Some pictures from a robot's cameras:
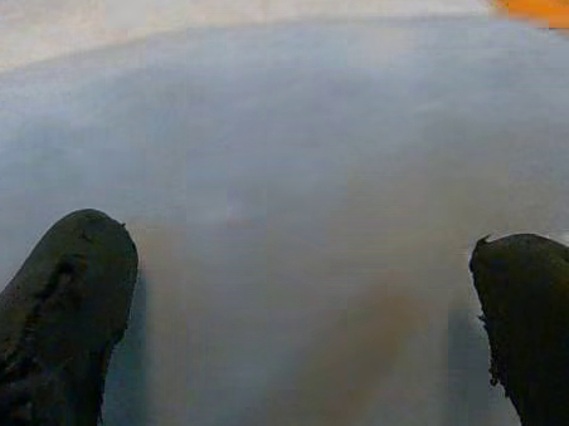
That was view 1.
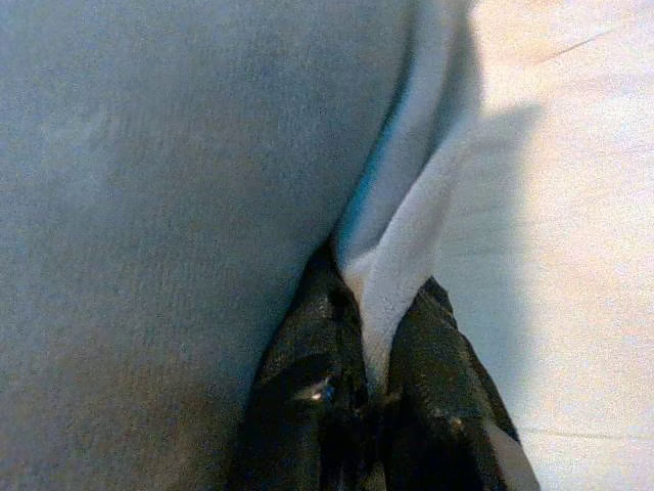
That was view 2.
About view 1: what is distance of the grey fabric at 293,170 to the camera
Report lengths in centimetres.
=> 13.1 cm
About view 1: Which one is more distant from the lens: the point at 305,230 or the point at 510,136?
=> the point at 510,136
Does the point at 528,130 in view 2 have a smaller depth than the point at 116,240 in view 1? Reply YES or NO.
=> NO
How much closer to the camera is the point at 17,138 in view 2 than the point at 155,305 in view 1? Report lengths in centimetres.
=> 4.2 cm
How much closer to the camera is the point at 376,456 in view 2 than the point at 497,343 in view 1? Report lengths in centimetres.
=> 2.7 cm
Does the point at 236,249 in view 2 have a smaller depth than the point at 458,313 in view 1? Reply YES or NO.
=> YES
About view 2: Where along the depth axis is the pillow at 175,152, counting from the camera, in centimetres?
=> 6.6 cm
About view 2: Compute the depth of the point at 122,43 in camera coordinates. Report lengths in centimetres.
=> 6.9 cm
